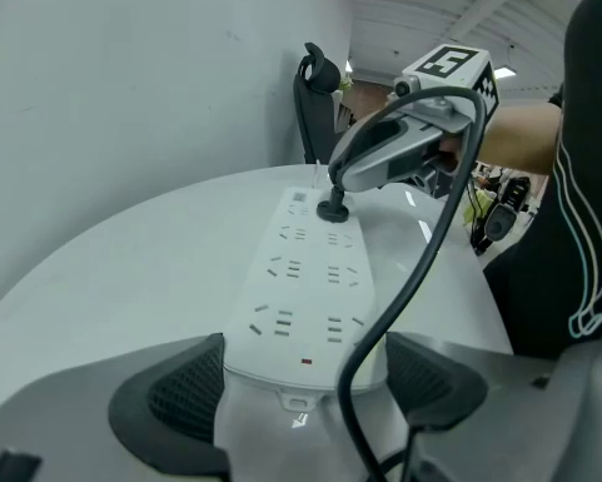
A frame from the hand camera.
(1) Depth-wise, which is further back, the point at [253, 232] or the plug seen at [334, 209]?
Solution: the point at [253, 232]
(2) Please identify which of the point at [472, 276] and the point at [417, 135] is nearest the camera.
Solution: the point at [417, 135]
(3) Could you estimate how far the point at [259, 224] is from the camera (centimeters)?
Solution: 24.0cm
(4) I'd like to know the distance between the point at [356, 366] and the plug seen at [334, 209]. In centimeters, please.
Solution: 10.5cm
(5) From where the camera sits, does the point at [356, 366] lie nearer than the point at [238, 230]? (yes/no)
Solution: yes
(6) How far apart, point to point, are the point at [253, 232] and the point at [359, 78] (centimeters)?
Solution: 596.8cm
